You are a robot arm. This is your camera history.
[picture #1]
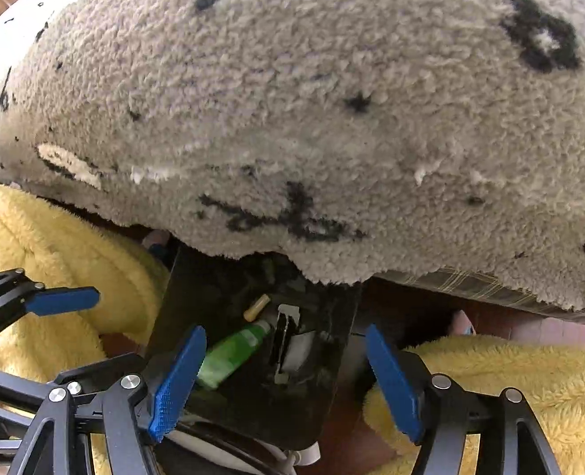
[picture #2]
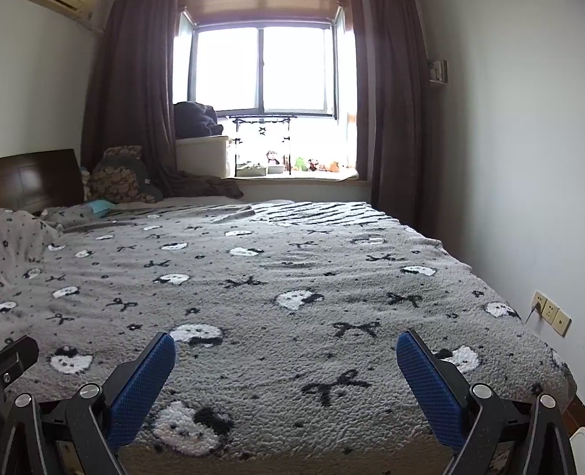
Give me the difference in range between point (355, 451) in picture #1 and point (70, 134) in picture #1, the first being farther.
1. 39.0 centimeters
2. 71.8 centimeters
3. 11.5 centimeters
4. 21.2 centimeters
4.
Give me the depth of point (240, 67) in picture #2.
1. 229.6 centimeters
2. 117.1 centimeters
1.
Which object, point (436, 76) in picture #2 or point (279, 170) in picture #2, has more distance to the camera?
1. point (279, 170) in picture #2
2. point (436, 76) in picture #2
1.
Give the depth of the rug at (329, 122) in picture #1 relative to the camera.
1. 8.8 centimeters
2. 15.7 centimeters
1.
